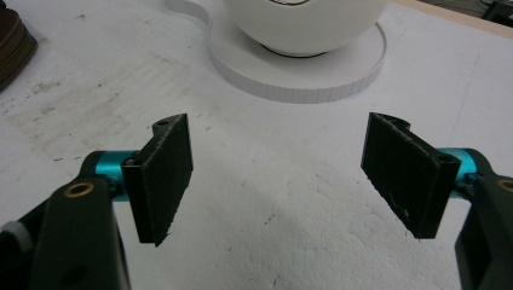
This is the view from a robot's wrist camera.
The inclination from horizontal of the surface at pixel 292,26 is 73 degrees.
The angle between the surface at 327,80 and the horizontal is 1 degree.
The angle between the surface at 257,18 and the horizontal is 74 degrees.
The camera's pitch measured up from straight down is 37 degrees.
